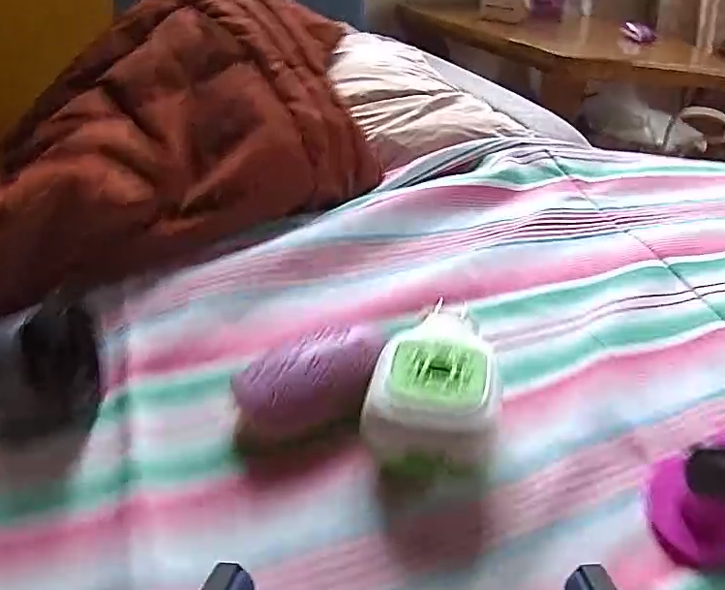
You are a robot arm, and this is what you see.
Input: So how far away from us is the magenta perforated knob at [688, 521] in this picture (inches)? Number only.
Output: 7.5
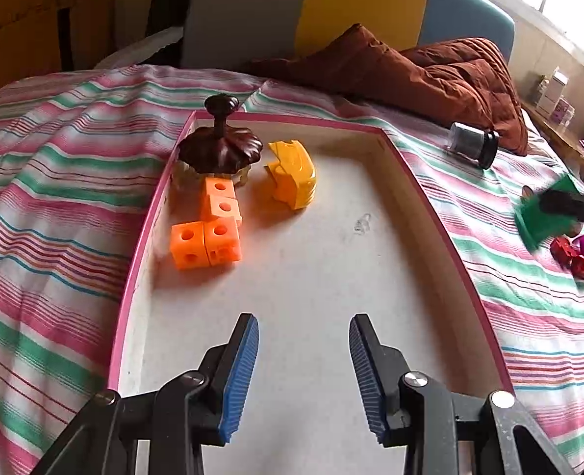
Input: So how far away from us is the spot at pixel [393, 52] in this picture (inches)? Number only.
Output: 13.9
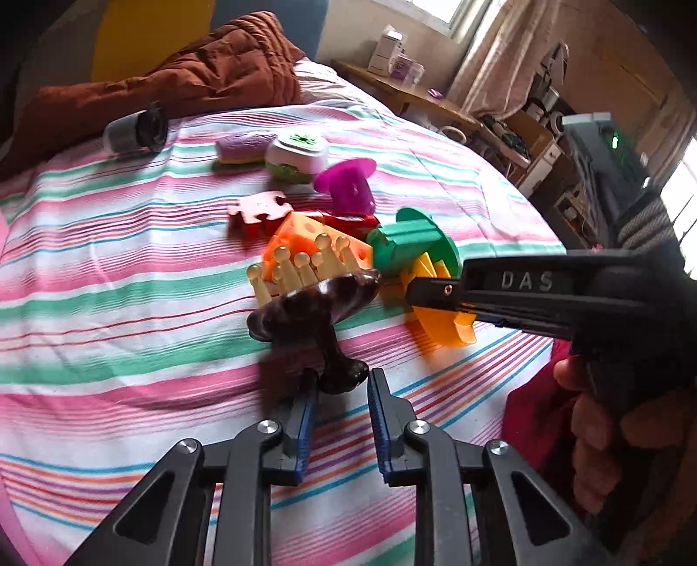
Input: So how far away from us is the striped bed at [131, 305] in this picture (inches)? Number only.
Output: 4.6
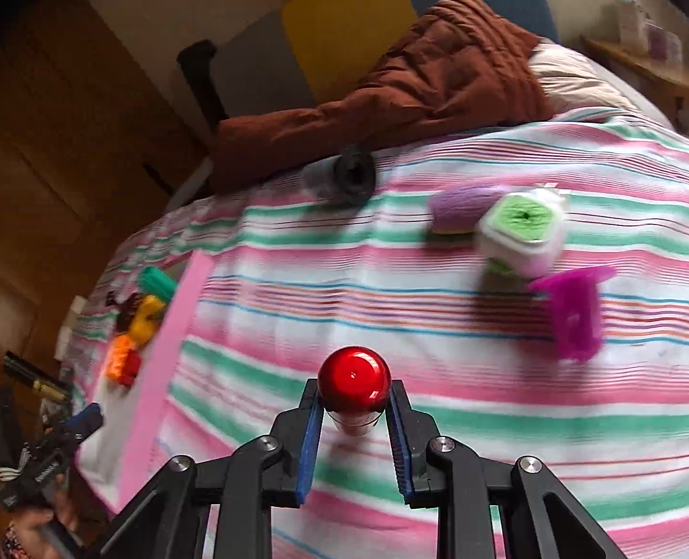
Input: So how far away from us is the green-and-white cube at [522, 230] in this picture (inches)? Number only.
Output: 5.6
